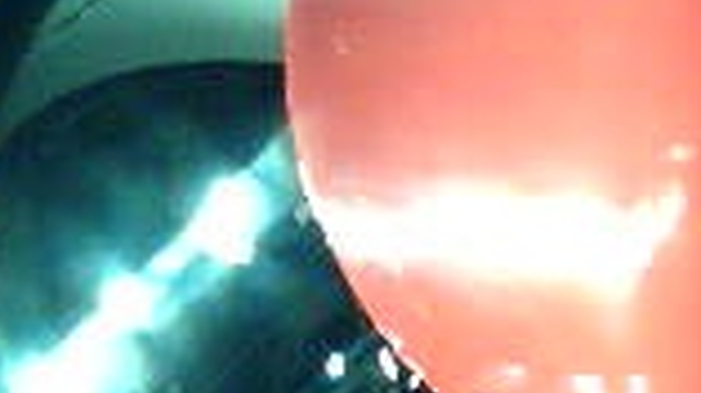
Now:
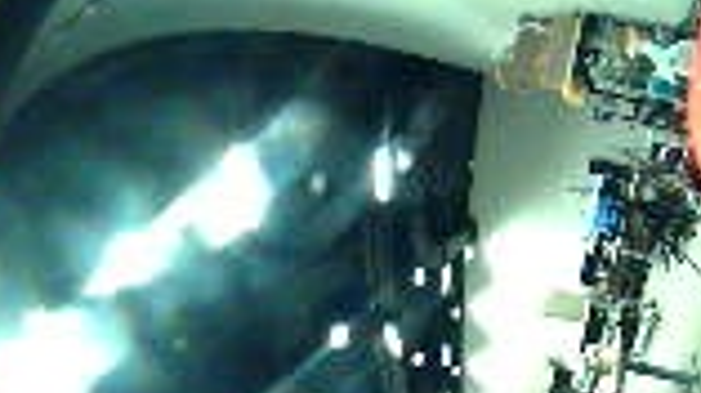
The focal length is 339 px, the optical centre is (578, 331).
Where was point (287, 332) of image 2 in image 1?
[287, 364]
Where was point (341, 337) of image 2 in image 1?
[337, 367]
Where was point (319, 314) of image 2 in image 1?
[314, 345]
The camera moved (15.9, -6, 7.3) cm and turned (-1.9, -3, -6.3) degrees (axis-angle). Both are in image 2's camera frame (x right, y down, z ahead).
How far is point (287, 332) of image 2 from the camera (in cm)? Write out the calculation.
Same point in image 1: (287, 364)
Lens distortion: too large to triangulate
Estimated depth ≈ 270.0 cm
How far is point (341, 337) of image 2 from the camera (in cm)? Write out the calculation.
Same point in image 1: (337, 367)
Lens distortion: too large to triangulate
Estimated depth ≈ 338.4 cm
